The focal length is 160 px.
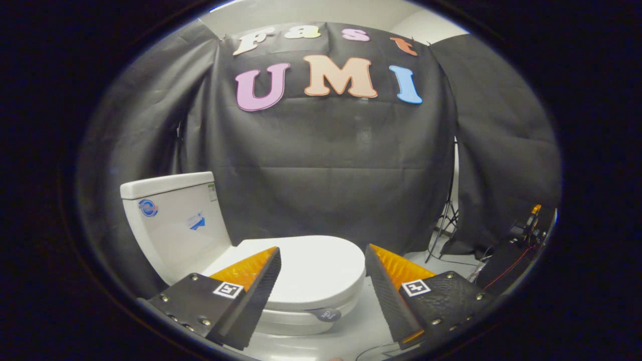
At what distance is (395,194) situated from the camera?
74.0cm

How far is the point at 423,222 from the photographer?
32.10 inches

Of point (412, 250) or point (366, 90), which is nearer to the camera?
point (366, 90)

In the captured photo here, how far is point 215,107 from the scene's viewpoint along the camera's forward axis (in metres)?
0.67

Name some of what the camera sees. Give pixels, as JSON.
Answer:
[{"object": "pale floor", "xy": [351, 331]}, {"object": "small dark round tag", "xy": [326, 314]}]

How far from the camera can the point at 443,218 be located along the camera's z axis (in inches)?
33.54

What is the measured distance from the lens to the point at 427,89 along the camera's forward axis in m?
0.64

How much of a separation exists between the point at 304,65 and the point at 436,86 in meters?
0.77

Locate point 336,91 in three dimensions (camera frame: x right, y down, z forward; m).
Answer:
(0.054, -0.527, 0.664)

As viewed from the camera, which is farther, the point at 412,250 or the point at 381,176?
the point at 412,250

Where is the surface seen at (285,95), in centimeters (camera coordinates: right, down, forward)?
(-19.5, -52.2, 67.7)

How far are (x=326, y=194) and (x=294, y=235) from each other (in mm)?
291

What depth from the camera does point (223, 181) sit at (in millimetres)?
746

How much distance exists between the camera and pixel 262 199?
2.493ft

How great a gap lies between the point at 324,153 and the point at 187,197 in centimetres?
58.2

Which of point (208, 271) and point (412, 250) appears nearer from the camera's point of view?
point (208, 271)

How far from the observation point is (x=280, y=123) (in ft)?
2.32

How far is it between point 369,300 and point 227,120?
4.141 feet
